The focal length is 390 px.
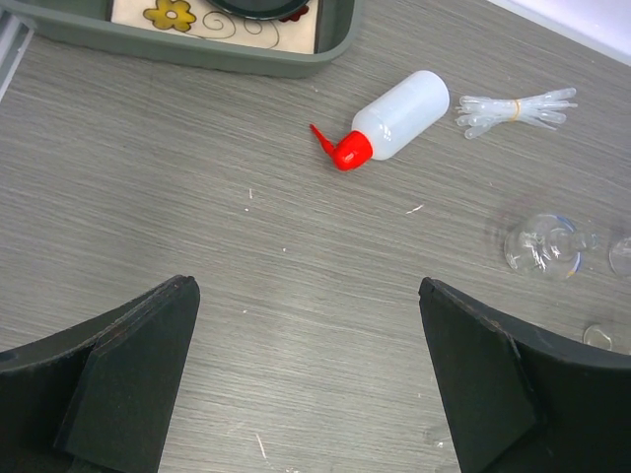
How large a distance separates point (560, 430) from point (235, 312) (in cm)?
33.1

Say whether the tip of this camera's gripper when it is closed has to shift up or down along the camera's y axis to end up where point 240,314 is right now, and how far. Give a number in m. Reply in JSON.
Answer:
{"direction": "down", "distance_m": 0.055}

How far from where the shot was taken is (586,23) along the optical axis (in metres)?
0.562

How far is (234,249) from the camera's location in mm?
383

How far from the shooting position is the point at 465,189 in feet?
1.524

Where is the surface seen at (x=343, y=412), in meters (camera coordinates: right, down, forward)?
(0.027, 0.172, 0.382)

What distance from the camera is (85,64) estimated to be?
1.239ft

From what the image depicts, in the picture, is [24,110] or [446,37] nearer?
[24,110]

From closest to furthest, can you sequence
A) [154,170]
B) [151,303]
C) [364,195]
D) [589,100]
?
[151,303] < [154,170] < [364,195] < [589,100]

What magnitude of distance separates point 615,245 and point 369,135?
381 mm

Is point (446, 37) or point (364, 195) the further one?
point (446, 37)

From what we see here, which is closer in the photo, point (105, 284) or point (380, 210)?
point (105, 284)

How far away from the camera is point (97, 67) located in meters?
0.380

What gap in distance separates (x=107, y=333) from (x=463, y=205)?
438 millimetres

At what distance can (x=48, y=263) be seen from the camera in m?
0.340

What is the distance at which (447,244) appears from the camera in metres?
0.445

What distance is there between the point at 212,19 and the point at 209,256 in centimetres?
25.2

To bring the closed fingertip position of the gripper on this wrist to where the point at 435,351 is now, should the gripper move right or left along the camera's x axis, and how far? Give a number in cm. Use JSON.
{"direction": "right", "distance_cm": 4.4}

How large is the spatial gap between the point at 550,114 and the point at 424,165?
194 millimetres

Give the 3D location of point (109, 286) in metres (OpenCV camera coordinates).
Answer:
(-0.188, 0.043, 0.349)

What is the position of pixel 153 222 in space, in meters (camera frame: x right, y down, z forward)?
(-0.156, -0.016, 0.369)

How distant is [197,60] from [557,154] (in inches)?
18.24

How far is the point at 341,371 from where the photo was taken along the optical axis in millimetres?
389

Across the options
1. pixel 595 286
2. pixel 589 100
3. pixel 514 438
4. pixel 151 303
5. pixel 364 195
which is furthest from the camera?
pixel 589 100

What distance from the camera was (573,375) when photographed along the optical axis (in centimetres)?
6.3

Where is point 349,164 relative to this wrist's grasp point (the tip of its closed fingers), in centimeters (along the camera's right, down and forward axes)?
(3.7, -9.4, 24.3)

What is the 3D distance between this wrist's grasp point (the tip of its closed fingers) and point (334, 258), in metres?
0.259
